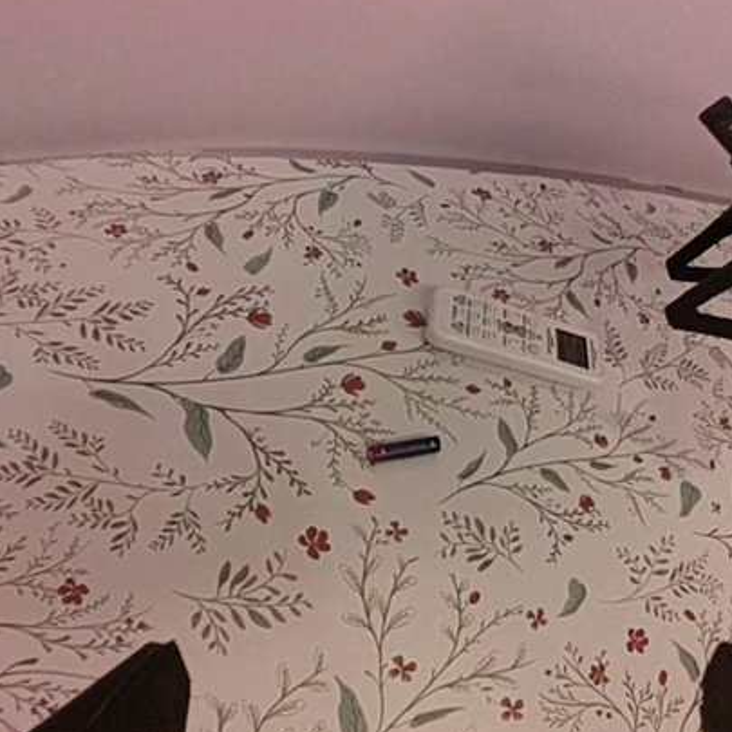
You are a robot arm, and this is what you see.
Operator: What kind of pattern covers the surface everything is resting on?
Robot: Leafy branches with small red flowers
Operator: Is the gap between the fingertips and the remote at (516, 329) smaller than 7 inches? Yes or no?
Robot: no
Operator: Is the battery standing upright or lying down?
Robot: Lying on its side
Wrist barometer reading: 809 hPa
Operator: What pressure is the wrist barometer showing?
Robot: The wrist barometer is showing 809 hPa.
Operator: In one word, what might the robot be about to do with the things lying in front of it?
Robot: Grasping
